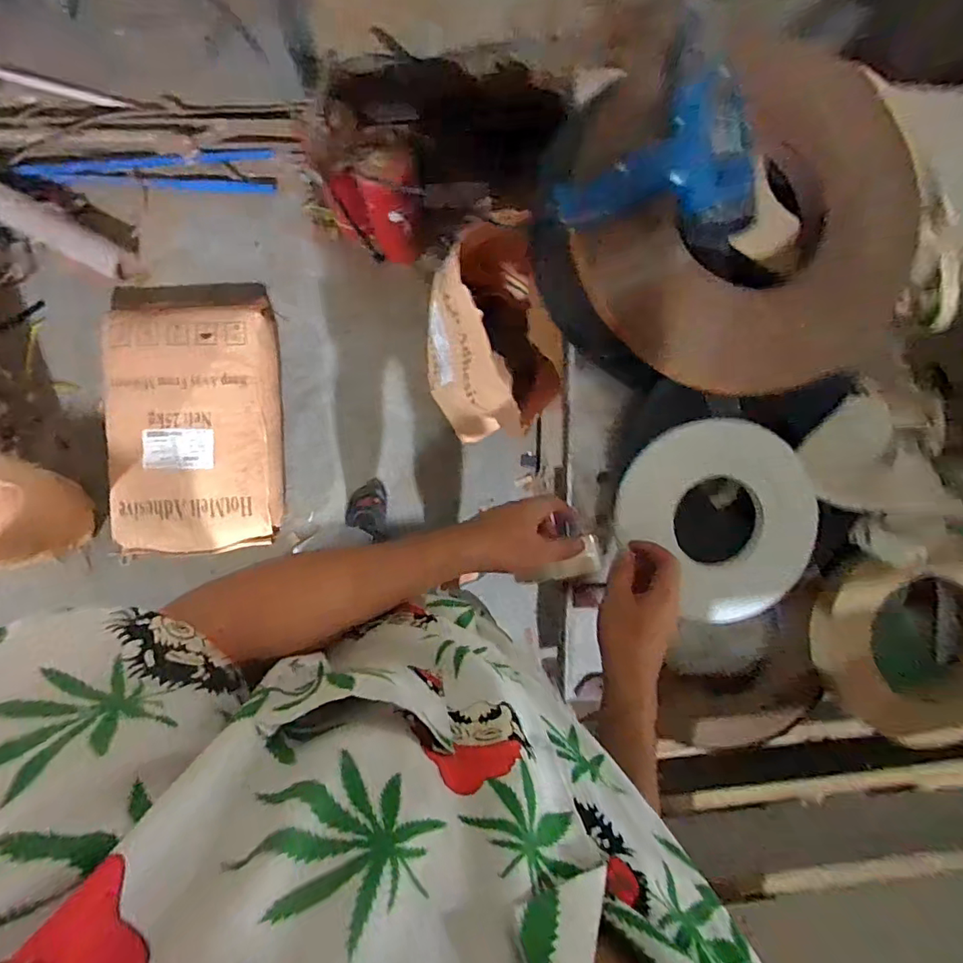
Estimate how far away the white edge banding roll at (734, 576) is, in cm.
65.4
